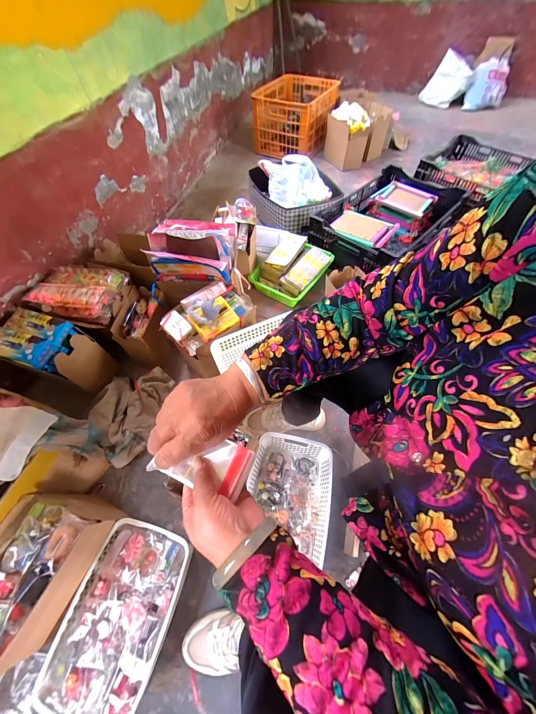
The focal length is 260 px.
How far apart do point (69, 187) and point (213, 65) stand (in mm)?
1609

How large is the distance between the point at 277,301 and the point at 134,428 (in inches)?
27.31

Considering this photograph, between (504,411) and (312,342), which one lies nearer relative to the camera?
(504,411)

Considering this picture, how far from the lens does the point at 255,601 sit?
20.9 cm

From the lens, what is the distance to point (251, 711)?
0.266 m

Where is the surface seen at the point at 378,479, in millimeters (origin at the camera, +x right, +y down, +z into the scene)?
(138, 154, 326)

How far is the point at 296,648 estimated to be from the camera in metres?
0.196

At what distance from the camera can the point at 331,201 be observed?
1.156 metres

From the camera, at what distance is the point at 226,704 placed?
513 mm

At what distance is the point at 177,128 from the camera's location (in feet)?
4.668

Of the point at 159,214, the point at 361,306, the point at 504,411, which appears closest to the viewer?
the point at 504,411

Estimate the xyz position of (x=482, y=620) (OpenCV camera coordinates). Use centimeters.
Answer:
(14.6, 18.0, 17.7)

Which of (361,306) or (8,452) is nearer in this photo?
(361,306)

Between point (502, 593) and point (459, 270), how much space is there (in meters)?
0.224

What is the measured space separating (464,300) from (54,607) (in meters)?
0.787

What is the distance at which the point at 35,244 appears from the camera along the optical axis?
823mm

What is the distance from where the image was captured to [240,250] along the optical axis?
94.5 cm

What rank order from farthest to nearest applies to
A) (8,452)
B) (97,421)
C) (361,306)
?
1. (97,421)
2. (8,452)
3. (361,306)

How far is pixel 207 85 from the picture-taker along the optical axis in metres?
1.657

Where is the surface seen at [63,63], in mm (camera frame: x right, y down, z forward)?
(-640, -922, 815)

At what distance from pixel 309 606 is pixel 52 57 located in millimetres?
1404

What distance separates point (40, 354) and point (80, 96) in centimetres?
91.6

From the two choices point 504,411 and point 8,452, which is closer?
point 504,411
